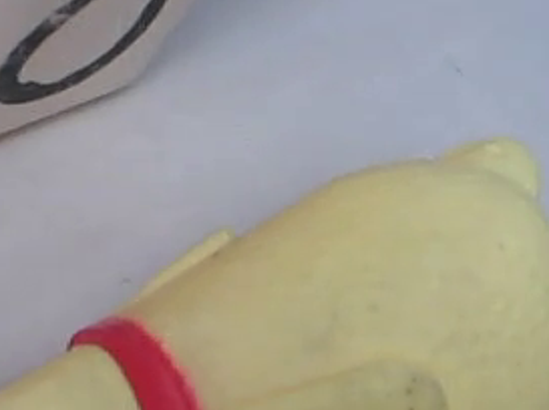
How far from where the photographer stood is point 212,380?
0.644 ft

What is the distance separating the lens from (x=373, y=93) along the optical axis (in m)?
0.46

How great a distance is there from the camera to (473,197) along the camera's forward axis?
22.9 centimetres

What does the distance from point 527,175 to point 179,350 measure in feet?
0.33

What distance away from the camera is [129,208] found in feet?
1.10

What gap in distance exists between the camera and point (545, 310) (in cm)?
22.4

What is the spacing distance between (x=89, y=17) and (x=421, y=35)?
272mm

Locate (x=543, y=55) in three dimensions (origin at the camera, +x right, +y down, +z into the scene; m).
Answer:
(0.154, -0.085, 0.583)

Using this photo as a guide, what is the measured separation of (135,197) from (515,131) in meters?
0.24

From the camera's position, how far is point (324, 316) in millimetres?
208

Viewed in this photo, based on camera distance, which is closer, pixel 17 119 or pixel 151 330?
pixel 151 330

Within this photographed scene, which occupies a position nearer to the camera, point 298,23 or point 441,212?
point 441,212

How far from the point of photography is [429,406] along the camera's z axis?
205 millimetres

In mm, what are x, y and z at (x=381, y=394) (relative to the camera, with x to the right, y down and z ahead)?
(22, 39, 201)

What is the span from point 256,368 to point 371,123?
0.854 feet

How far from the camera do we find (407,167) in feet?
0.79

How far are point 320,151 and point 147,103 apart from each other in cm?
7.9

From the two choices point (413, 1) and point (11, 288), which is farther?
point (413, 1)

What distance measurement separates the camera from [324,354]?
0.667 feet

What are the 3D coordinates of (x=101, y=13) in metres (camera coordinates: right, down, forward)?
(-0.050, -0.055, 0.285)

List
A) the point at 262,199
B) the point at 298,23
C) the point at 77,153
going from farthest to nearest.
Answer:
the point at 298,23 → the point at 262,199 → the point at 77,153

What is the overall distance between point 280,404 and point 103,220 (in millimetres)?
146

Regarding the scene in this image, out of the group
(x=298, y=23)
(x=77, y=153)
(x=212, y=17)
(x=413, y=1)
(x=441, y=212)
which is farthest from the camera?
(x=413, y=1)
